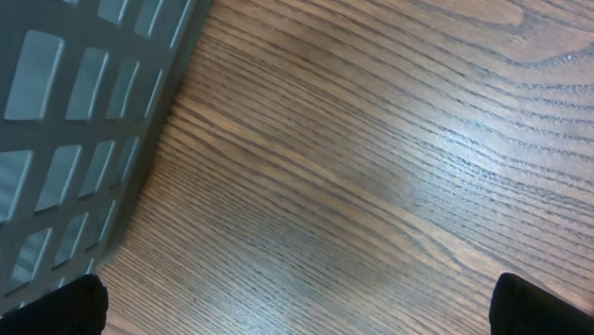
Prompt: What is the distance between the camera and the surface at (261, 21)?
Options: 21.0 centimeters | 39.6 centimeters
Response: 21.0 centimeters

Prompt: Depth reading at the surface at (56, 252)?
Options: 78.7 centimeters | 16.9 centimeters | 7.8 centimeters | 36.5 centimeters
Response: 16.9 centimeters

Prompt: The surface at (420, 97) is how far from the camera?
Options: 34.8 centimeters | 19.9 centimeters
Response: 19.9 centimeters

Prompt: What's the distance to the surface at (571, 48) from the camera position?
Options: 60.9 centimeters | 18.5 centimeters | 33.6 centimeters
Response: 18.5 centimeters

